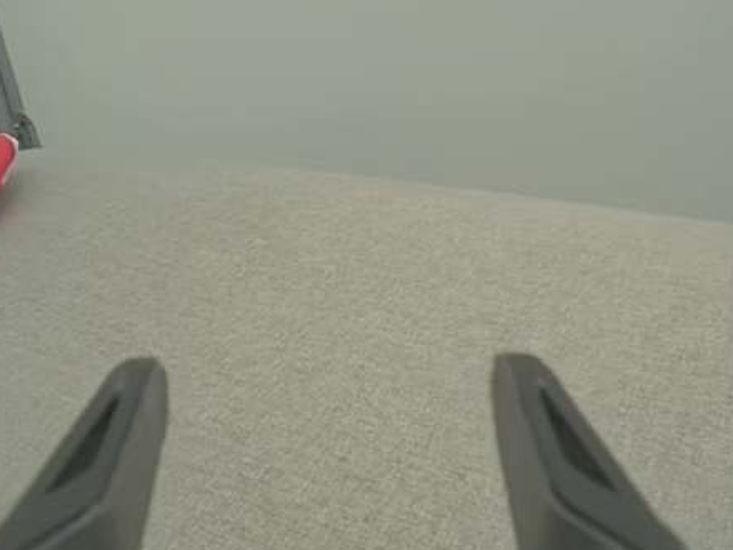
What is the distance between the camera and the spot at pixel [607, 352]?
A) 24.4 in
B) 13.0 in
B
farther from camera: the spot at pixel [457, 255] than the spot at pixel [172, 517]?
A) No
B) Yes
B
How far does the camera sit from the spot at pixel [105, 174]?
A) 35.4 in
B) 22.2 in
B
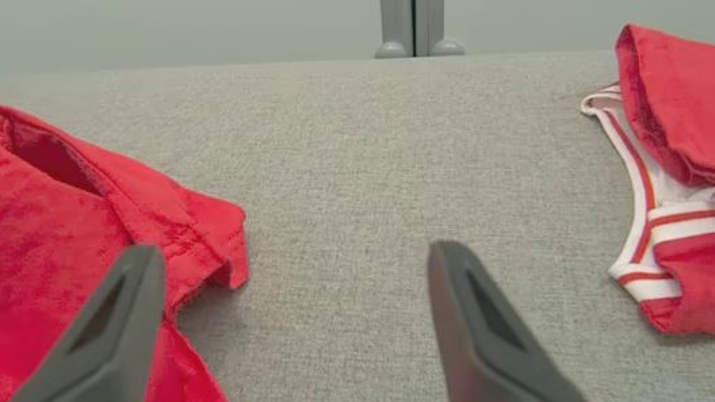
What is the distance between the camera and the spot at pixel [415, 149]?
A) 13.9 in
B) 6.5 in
A
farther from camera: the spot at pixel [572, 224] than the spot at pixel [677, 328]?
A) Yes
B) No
A
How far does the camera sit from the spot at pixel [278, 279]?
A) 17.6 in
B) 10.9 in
B
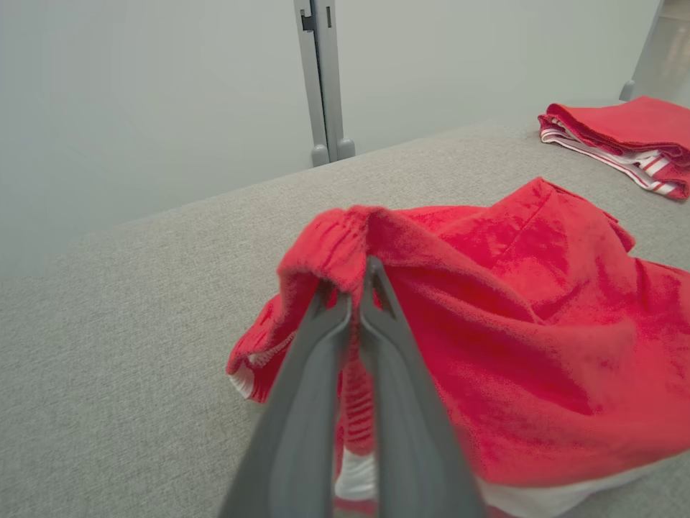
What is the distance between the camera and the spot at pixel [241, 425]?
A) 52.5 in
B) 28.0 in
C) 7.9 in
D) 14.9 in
C
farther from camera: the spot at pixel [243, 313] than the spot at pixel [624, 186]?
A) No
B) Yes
A
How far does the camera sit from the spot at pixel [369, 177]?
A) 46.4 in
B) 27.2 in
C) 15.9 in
C
